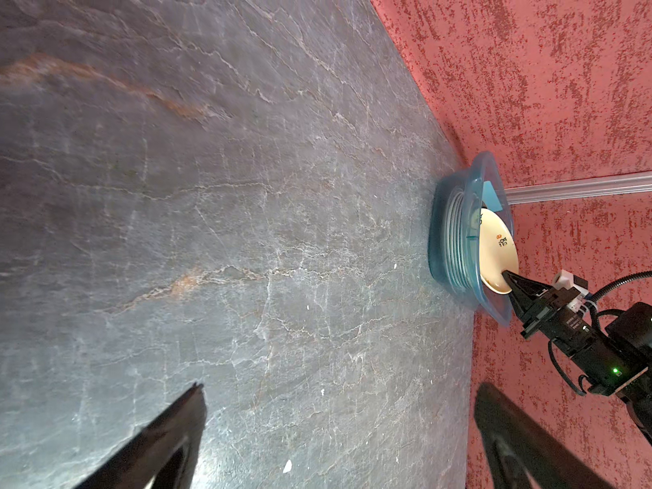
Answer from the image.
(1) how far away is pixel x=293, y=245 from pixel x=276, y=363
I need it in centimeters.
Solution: About 9.1 cm
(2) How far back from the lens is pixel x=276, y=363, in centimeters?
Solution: About 22.5 cm
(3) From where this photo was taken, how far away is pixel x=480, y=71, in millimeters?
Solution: About 426 mm
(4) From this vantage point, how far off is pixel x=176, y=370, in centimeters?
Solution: About 16.9 cm
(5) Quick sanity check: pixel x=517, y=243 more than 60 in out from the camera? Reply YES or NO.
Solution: NO
